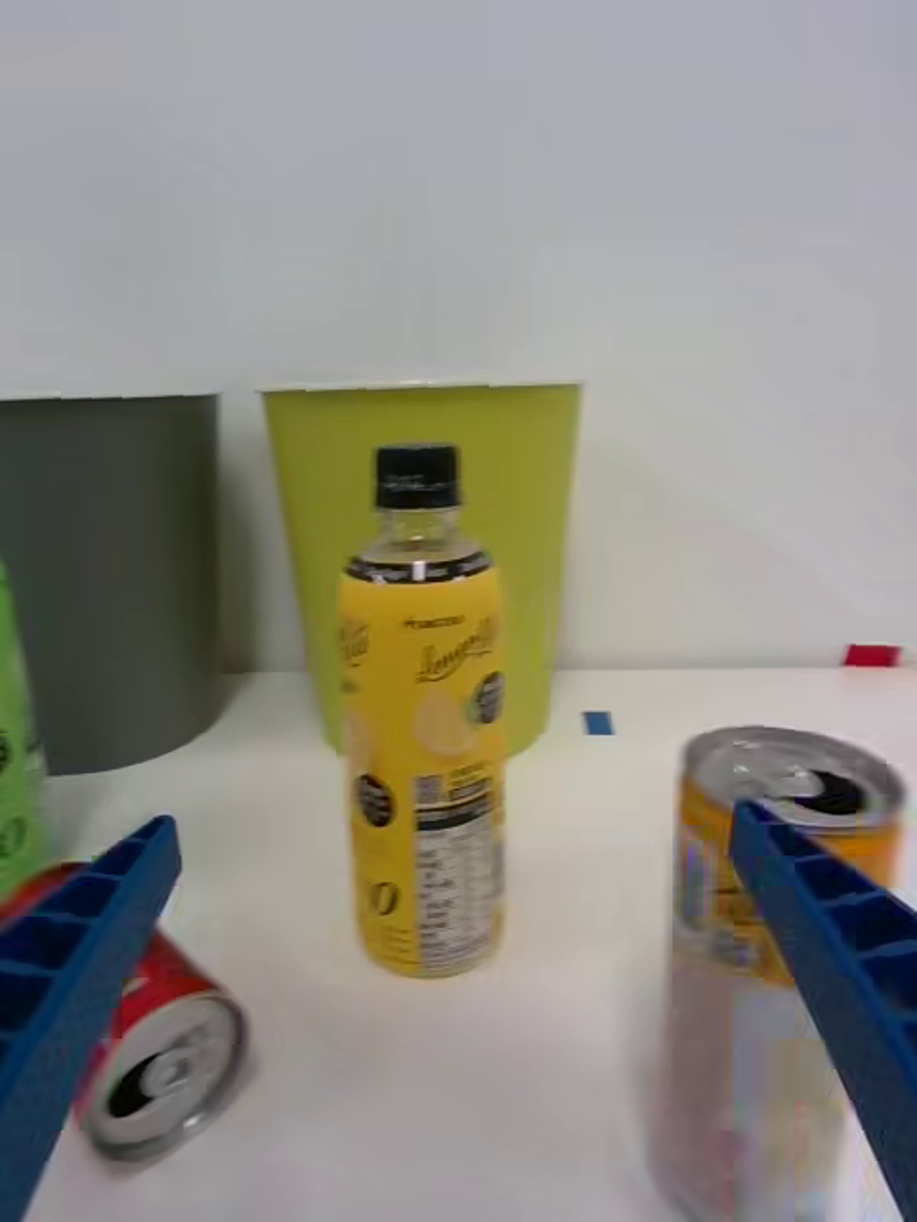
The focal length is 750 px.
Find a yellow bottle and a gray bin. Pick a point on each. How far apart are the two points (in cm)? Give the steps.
Yellow bottle: at (421, 631), depth: about 25.5 cm
Gray bin: at (106, 541), depth: about 42.8 cm
Offset across the image: about 19.5 cm
Depth offset = 42.8 - 25.5 = 17.3 cm
Straight-line distance = sqrt(offset across the image^2 + depth offset^2) = sqrt(19.5^2 + 17.3^2) = 26.1 cm
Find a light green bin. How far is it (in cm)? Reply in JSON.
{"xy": [516, 461], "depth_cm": 41.6}
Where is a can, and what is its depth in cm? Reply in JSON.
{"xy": [172, 1045], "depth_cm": 23.0}
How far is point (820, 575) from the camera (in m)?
0.60
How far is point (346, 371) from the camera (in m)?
0.56
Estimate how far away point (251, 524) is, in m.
0.60
